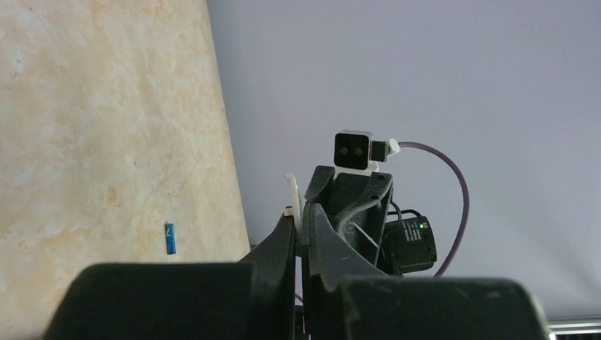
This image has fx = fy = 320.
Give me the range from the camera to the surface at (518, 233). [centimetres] 78.8
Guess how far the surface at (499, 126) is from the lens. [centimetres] 74.7
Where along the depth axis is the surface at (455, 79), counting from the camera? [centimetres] 74.1
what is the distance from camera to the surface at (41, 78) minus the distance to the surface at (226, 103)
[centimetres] -52.4
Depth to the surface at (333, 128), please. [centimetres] 79.1
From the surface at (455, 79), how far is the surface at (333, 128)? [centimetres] 31.0
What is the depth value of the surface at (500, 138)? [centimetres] 75.2
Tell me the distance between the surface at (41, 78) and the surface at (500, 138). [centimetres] 85.8
